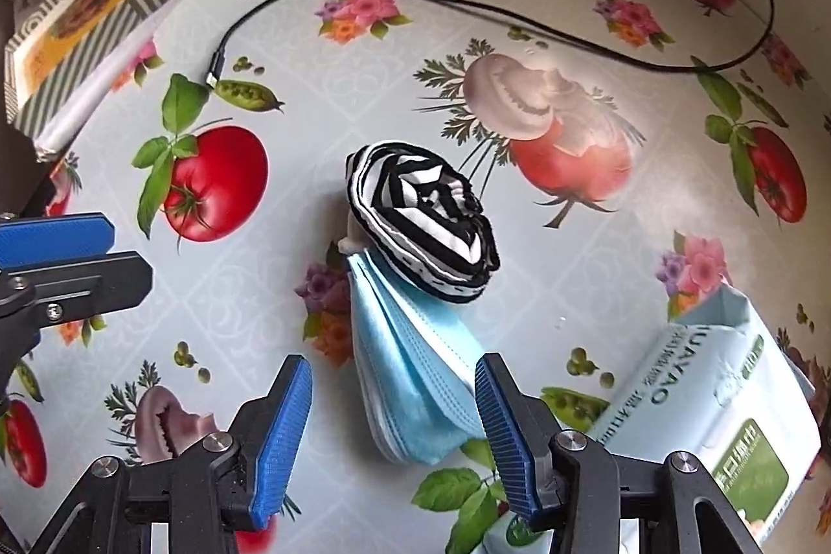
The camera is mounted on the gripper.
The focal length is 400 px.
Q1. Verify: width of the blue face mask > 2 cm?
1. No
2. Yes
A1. 2

